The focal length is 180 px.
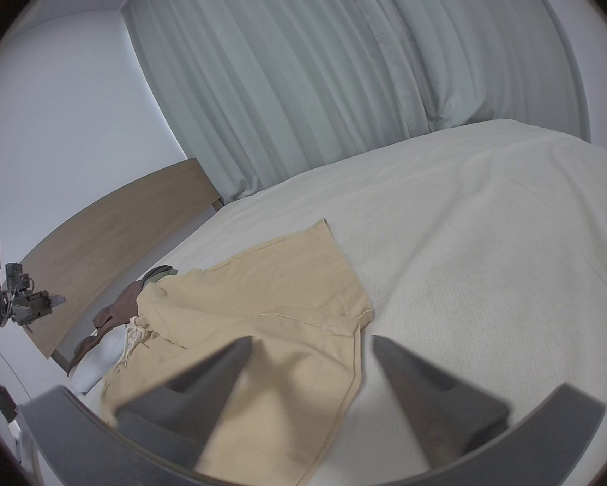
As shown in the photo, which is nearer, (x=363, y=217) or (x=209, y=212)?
(x=363, y=217)

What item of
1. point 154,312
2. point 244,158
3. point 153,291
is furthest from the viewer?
point 244,158

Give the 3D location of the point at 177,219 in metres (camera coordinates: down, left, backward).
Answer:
(-0.154, 0.817, -1.050)

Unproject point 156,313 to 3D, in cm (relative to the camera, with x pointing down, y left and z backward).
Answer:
(9.7, 20.5, -20.6)

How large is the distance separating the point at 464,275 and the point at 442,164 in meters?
0.353

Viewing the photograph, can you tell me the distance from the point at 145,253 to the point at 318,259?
3.581ft

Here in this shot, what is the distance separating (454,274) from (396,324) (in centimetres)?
6.7

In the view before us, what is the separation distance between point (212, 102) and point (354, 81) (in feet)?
2.998

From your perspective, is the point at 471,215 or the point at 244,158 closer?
the point at 471,215

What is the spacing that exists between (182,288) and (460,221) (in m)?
0.472

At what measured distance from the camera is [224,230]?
0.677 m

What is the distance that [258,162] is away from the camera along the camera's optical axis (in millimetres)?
1160

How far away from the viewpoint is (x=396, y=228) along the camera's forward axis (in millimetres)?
225

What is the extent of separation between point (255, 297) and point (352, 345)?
157 millimetres

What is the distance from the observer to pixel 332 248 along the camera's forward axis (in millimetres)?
246

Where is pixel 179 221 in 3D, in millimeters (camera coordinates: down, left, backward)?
(-138, 808, -1062)

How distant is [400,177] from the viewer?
378mm

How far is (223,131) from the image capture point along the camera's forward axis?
108.6cm

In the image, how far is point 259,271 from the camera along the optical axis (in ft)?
0.938

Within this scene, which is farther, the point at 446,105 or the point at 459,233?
the point at 446,105

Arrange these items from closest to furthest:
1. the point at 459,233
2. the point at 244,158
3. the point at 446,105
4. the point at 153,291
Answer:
1. the point at 459,233
2. the point at 153,291
3. the point at 446,105
4. the point at 244,158

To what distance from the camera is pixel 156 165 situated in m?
1.023

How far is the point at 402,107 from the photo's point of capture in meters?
0.720
